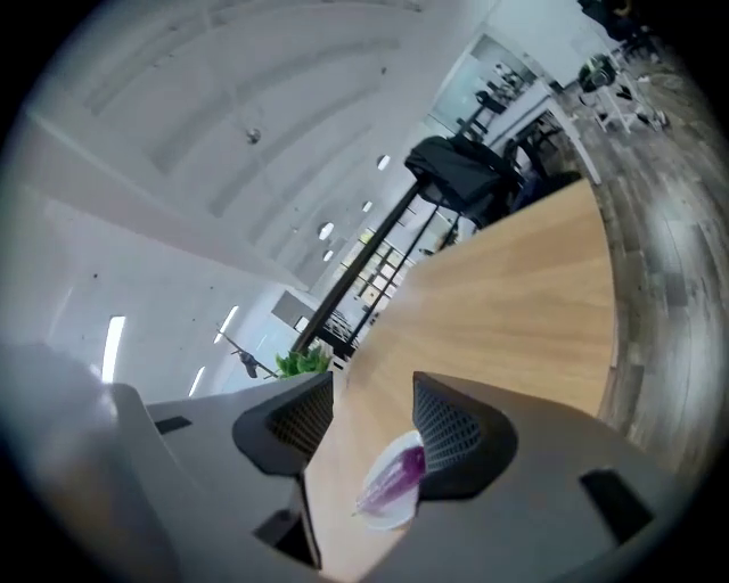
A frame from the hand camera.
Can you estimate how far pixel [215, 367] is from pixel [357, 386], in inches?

Roughly 229.7 inches.

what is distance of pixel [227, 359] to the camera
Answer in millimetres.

Roughly 3938 millimetres.

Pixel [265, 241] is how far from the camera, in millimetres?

Roughly 3969 millimetres.

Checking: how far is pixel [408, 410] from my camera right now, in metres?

Roughly 0.259 metres.

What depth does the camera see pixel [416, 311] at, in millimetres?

Roughly 489 millimetres.

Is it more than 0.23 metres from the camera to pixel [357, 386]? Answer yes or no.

Yes.

